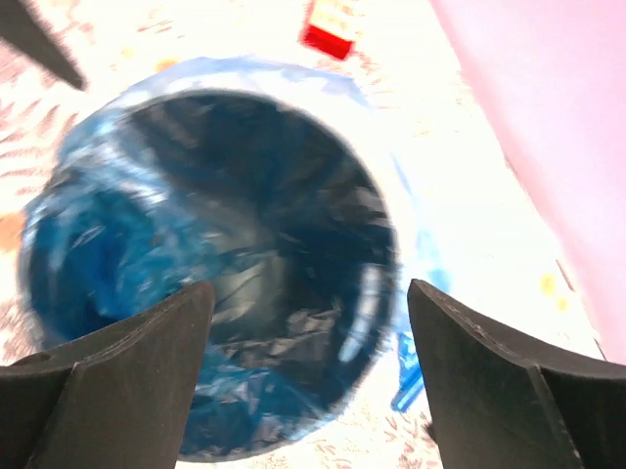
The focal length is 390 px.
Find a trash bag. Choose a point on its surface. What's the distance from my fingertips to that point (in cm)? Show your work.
Where the fingertips would meet: at (309, 288), depth ~ 14.9 cm
Trash bag: at (300, 244), depth ~ 27.3 cm
Forward = object depth - fingertip depth = 27.3 - 14.9 = 12.4 cm
Right of the fingertips ~ -0.8 cm
Down from the fingertips ~ -1.5 cm
Distance = sqrt(forward**2 + right**2 + down**2) = sqrt(12.4**2 + (-0.8)**2 + (-1.5)**2) = 12.5 cm
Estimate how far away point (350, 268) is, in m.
0.256
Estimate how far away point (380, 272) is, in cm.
24.0
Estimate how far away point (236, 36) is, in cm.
45.9
